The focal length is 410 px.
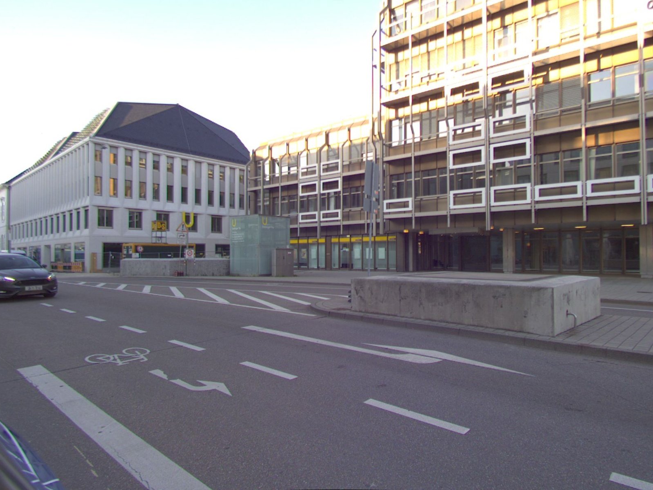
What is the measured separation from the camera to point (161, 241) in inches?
1819

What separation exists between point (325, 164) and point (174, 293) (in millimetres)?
23119

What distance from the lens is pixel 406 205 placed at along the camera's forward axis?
2874 centimetres

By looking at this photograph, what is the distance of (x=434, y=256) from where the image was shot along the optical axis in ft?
119

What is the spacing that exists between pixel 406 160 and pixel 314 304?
20.1m

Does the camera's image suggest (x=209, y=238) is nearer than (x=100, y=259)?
No

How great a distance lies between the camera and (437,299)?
7.08 metres

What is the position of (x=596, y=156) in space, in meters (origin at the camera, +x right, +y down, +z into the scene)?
(14.63, -4.65, 21.56)

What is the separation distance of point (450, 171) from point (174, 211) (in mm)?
32603

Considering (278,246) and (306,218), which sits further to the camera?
(306,218)

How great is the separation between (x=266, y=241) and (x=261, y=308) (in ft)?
58.3

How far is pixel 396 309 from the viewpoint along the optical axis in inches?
302

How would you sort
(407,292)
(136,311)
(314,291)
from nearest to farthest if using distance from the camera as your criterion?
(407,292)
(136,311)
(314,291)

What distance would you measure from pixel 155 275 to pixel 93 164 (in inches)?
802

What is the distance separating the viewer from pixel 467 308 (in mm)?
6698

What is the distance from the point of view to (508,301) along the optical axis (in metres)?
6.21

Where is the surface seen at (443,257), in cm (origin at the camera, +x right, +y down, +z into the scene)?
(1092, 109, 3769)

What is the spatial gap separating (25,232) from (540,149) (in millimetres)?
67583

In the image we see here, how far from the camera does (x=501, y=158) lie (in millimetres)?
24563

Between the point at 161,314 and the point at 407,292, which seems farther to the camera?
the point at 161,314

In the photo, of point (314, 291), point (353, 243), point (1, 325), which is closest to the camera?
point (1, 325)

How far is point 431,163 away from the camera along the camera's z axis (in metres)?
27.6

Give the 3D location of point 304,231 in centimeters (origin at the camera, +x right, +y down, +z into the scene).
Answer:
(-206, -124, 3844)
